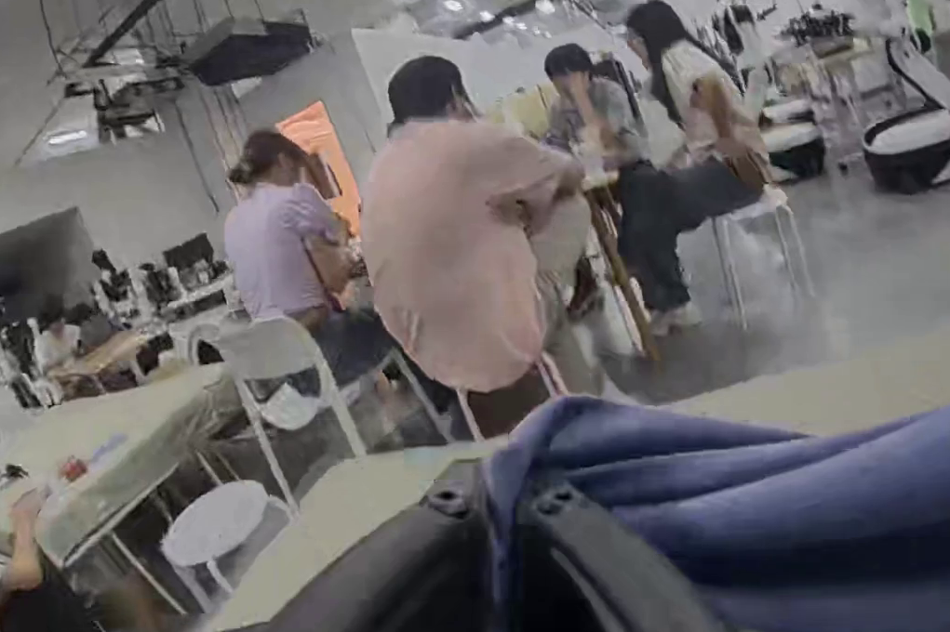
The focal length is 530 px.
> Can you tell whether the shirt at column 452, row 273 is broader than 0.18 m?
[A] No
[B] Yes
[B] Yes
